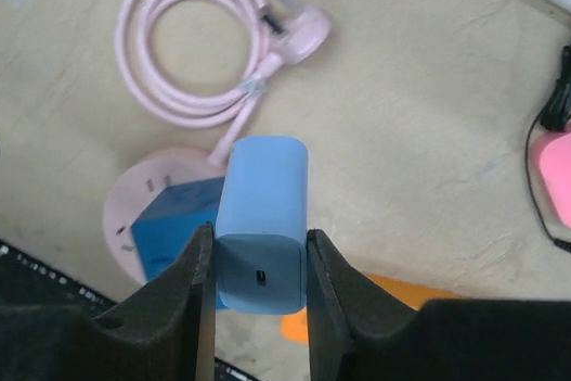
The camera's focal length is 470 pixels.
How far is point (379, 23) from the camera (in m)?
0.294
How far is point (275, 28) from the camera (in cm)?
27.1
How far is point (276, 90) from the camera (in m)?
0.312
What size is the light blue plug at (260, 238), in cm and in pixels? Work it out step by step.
Real size: about 5.8 cm
Edges: (260, 313), (262, 136)
Size in the image = sqrt((262 - 260)^2 + (313 - 136)^2) = 177 px
